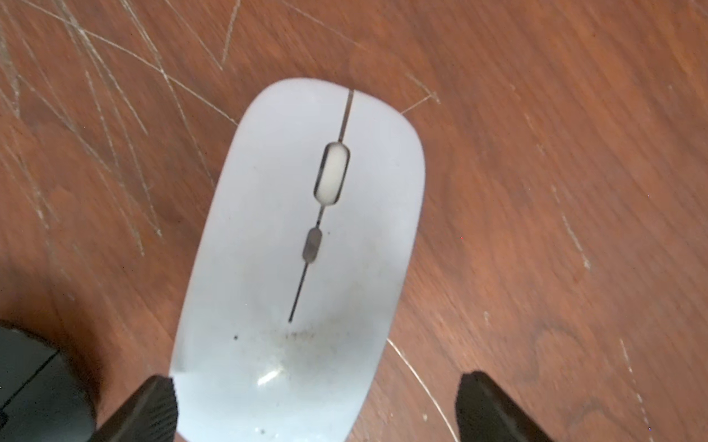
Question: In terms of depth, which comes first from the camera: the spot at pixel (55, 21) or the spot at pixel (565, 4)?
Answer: the spot at pixel (55, 21)

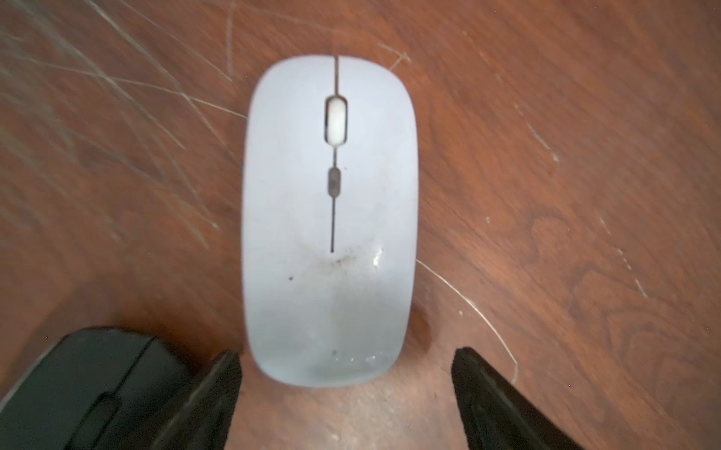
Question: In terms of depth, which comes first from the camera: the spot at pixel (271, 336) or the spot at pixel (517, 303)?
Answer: the spot at pixel (271, 336)

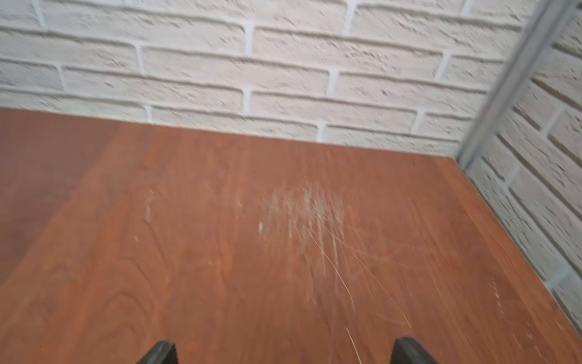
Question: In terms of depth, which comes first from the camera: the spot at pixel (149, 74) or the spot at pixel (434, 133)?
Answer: the spot at pixel (149, 74)

